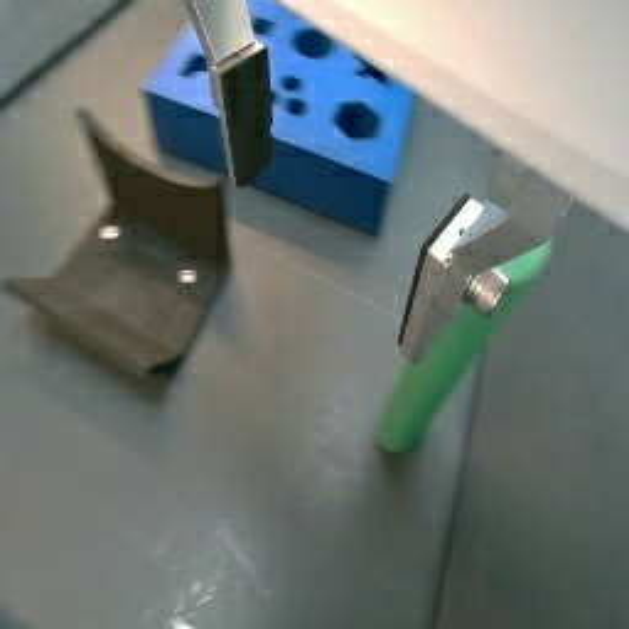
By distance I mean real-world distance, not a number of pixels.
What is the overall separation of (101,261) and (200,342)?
99 millimetres

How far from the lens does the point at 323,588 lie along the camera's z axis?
0.755 feet

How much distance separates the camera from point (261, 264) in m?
0.327

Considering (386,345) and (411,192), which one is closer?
(386,345)

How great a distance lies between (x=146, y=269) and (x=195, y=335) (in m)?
0.061

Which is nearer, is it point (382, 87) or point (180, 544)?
point (180, 544)

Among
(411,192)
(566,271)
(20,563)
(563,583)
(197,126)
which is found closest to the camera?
(563,583)

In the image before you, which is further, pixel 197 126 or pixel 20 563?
pixel 197 126

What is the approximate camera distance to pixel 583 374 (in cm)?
23.6

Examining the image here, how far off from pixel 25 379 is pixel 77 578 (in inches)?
4.52

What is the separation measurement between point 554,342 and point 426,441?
10.0cm

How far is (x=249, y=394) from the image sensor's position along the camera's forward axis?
0.278m

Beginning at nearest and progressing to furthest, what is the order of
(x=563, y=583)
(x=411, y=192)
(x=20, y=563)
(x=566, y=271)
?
(x=563, y=583), (x=20, y=563), (x=566, y=271), (x=411, y=192)

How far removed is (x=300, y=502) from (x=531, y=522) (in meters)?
0.135

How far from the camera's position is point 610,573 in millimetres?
180

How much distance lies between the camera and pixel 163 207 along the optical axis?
305 mm

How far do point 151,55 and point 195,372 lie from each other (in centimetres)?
31.8

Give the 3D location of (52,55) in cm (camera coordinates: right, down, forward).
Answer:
(-28.1, -21.5, 41.9)

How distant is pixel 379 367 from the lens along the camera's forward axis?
29.5cm

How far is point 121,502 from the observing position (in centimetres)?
24.2

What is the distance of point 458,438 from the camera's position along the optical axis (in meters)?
0.275

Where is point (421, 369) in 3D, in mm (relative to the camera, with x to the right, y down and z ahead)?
(59, 22, 200)

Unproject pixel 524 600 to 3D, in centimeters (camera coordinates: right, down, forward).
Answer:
(11.2, 11.1, 19.6)
